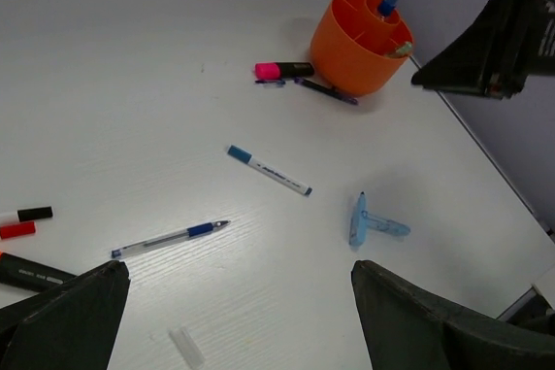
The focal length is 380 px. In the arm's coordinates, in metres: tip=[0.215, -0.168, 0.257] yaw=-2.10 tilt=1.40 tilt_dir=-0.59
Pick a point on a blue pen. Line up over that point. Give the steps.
Blue pen: at (172, 239)
Where the gripper would land: (163, 364)
Offset right in the picture ≈ -0.005 m, ignoring height (the point only appears right of the landing spot because of the viewpoint)
Offset up in the picture ≈ 0.131 m
Picture right, in the arm's axes = (cos(yaw), sin(yaw)) = (cos(-2.10), sin(-2.10)) = (-0.505, -0.863)
Picture up, in the arm's axes = (-sin(yaw), cos(yaw)) = (0.863, -0.505)
Move = offset right × picture right + offset up × picture up = -0.005 × (-0.505, -0.863) + 0.131 × (0.863, -0.505) = (0.116, -0.062) m
Goal = tip + move = (0.215, -0.168) + (0.116, -0.062) = (0.331, -0.230) m
Distance to move = √(0.116² + (-0.062)²) = 0.132 m
Lined up to begin with (within 0.02 m)? 0.132 ≥ 0.02, so no
